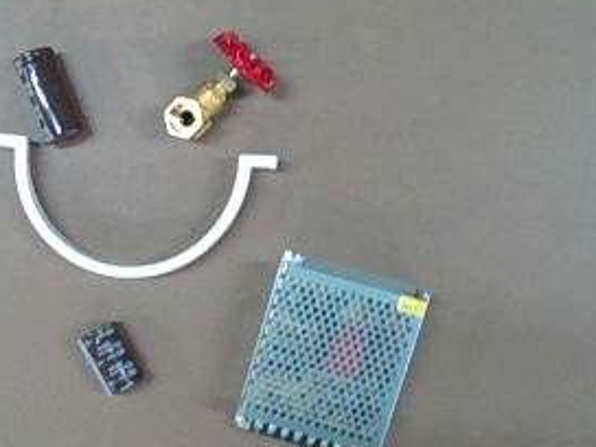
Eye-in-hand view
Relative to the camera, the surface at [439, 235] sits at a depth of 613 millimetres.
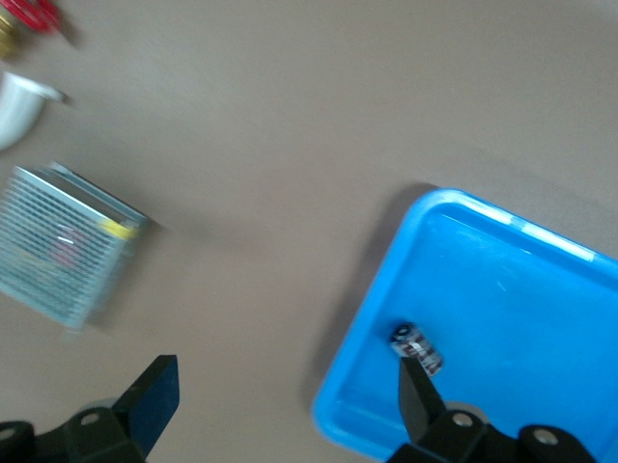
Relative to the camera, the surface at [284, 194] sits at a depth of 346 millimetres.
